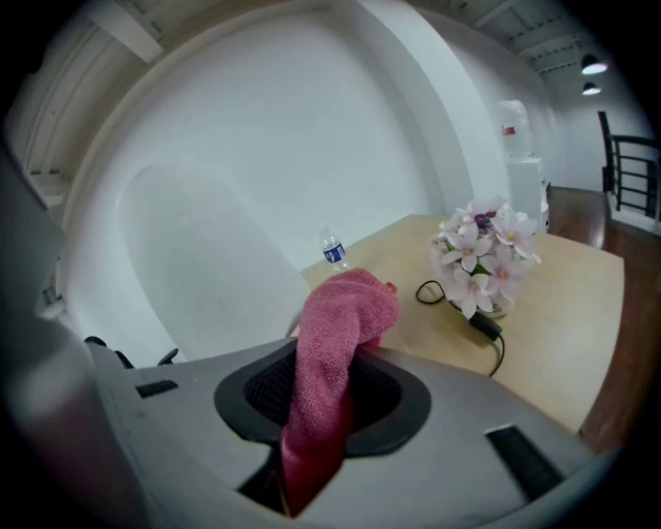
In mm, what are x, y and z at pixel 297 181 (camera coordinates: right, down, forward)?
(-158, -438, 784)

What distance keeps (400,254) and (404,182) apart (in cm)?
58.4

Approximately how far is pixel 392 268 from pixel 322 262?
1.464 feet

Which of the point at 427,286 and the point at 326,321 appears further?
the point at 427,286

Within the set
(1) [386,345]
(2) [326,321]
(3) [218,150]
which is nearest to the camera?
(2) [326,321]

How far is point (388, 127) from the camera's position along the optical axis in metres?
0.735

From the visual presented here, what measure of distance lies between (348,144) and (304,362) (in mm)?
996

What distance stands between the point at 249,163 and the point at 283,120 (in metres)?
0.309

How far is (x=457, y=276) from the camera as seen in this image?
18.2 centimetres

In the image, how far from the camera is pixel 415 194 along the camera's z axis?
34.99 inches

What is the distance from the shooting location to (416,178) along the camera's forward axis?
2.803 ft

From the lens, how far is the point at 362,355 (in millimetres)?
81

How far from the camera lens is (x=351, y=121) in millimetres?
708

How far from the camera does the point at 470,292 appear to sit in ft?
0.538

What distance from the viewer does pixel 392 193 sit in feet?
2.862

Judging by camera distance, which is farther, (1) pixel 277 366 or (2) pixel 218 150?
(2) pixel 218 150

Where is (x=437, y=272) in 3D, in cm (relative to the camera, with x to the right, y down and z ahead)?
(18.6, 1.7, 23.1)
